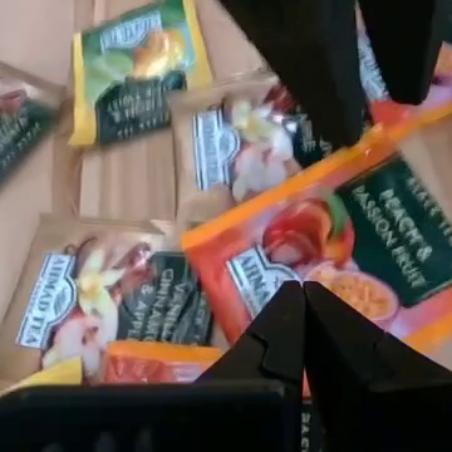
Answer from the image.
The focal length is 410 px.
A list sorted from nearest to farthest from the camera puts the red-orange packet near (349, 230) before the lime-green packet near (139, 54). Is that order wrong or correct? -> Correct.
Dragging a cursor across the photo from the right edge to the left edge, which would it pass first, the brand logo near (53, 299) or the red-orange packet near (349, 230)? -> The red-orange packet.
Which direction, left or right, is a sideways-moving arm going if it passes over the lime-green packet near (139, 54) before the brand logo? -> Left.
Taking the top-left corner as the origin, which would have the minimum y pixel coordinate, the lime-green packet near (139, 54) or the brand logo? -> The lime-green packet.
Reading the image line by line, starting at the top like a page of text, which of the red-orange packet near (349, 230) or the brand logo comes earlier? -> The red-orange packet.
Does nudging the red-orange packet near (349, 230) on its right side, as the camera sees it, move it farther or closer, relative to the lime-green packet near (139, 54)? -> Closer.
